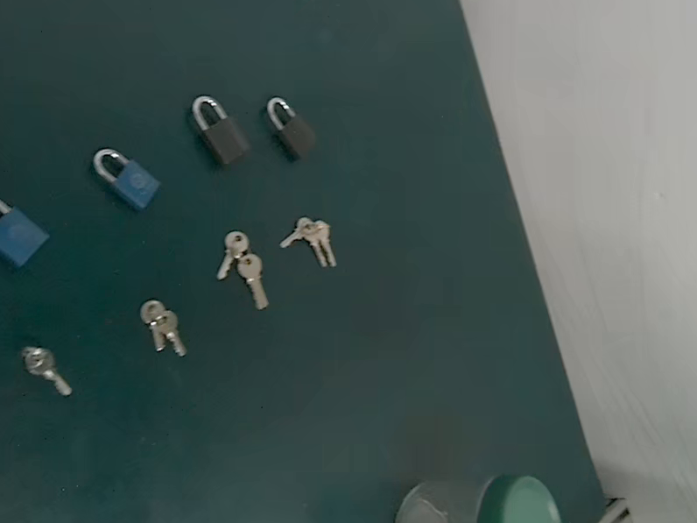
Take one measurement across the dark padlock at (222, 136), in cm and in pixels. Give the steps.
Actual span: about 5.5 cm
Endpoints: (197, 97), (237, 159)
Span in pixels = sqrt((237 - 197)^2 + (159 - 97)^2) = 74 px
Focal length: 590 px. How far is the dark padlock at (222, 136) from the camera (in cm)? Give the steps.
Depth = focal length * actual span / span in pixels = 590 * 5.5 / 74 = 43.9 cm
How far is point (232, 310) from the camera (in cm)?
43.6
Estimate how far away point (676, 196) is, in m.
0.709
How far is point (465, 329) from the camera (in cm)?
62.6
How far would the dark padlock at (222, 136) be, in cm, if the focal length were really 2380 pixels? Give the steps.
Depth = focal length * actual span / span in pixels = 2380 * 5.5 / 74 = 176.9 cm
